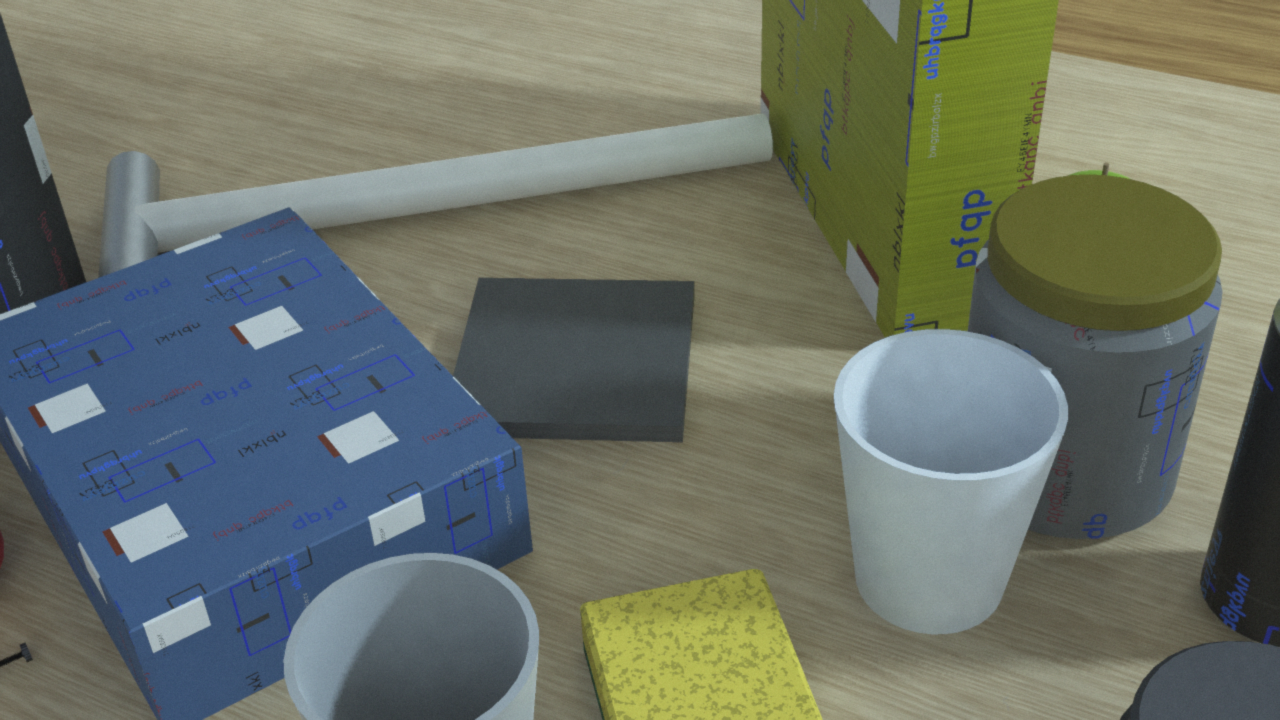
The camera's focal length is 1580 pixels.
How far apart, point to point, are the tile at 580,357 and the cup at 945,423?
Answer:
7.0 in
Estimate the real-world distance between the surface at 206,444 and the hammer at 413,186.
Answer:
9.3 in
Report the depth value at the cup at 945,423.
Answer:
23.3 in
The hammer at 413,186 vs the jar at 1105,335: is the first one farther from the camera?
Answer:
yep
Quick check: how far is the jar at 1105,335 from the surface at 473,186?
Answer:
14.0 in
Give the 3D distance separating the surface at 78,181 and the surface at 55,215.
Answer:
4.6 in
